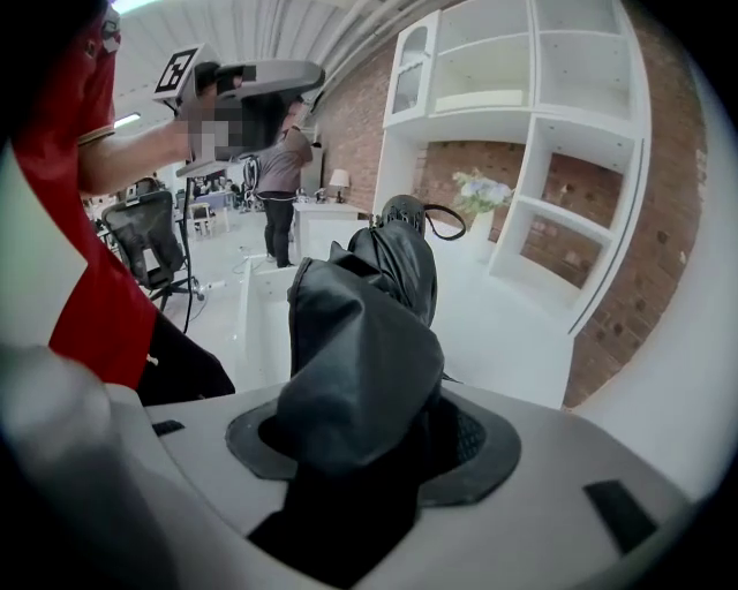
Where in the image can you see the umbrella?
(370, 323)

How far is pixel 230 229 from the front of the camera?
8.838 feet

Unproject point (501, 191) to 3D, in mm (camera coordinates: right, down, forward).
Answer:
(430, -342, 458)

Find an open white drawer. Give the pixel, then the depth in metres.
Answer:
(264, 323), 0.362 metres

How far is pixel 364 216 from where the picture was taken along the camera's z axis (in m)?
1.558

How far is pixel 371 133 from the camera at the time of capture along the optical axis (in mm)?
1281

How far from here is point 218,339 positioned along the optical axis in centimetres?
102.0

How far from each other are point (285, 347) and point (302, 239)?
54.38 inches

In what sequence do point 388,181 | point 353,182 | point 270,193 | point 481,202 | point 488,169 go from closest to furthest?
point 481,202
point 488,169
point 388,181
point 270,193
point 353,182

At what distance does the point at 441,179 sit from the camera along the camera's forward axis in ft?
2.842

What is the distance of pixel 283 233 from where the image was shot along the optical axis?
1.554 meters

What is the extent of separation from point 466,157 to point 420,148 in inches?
13.18

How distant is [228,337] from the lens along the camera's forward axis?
3.471 feet

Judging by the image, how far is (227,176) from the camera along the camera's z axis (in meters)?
3.709

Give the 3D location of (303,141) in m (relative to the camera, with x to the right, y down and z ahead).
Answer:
(-0.675, -1.492, 1.314)

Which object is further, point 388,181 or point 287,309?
point 388,181

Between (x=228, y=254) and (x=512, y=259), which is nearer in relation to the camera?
(x=512, y=259)

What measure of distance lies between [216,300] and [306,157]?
1.618 meters

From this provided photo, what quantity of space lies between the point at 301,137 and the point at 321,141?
5.132ft
